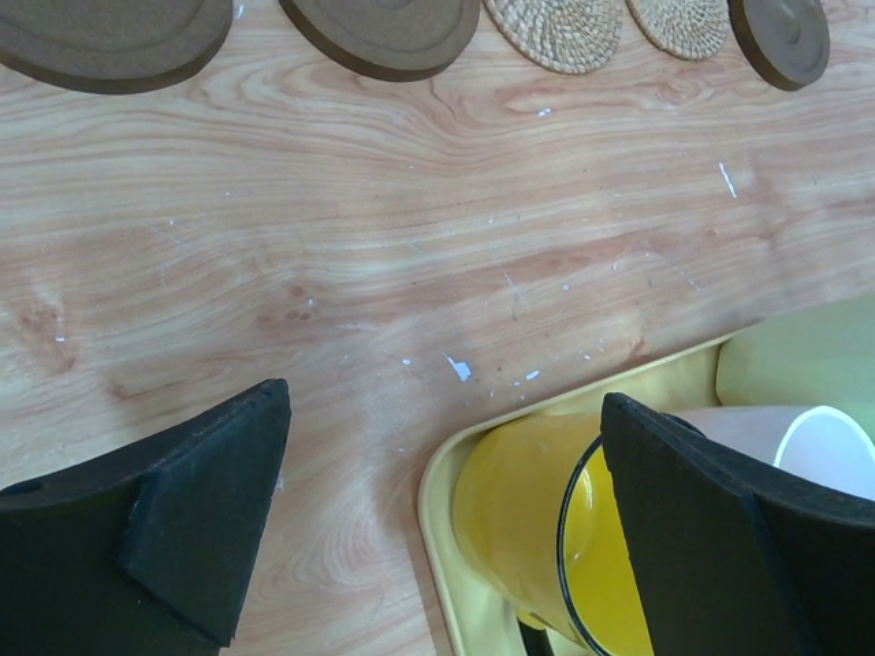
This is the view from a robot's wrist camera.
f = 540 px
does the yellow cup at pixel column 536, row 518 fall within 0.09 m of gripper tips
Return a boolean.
True
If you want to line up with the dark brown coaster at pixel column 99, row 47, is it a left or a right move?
left
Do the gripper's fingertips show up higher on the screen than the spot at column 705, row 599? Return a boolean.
True
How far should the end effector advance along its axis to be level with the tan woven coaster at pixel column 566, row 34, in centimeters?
25.7
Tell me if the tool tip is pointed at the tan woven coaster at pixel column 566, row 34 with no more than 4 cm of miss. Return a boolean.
False
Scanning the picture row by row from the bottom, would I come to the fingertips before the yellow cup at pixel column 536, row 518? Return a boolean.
False
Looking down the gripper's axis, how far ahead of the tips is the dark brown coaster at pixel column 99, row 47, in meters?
0.128
